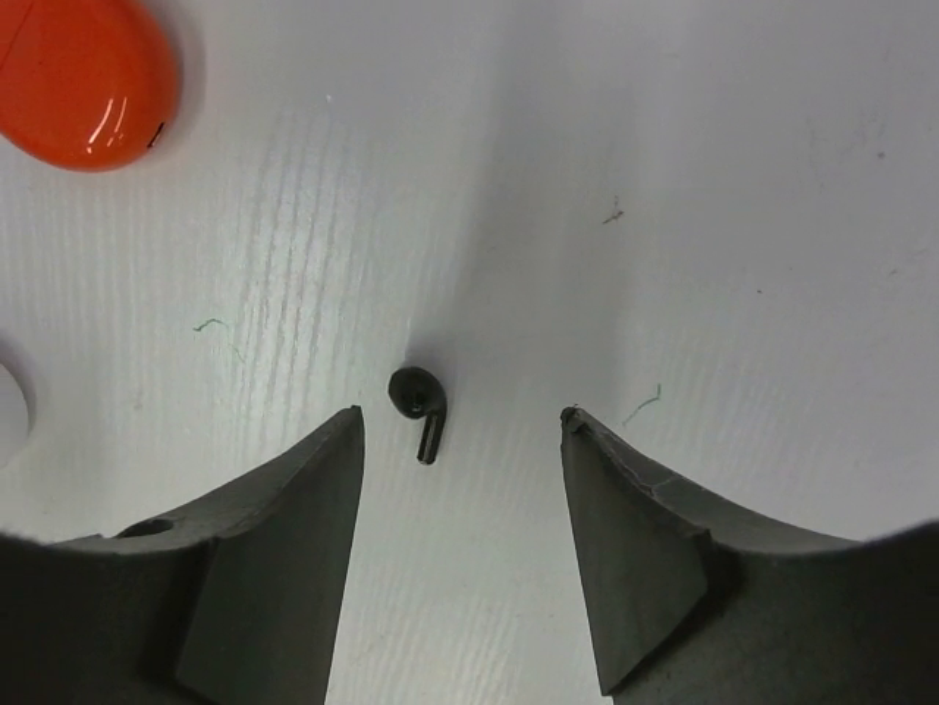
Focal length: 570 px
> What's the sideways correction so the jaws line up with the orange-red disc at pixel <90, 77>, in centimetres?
Left by 9 centimetres
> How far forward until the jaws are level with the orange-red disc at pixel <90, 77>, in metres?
0.06 metres
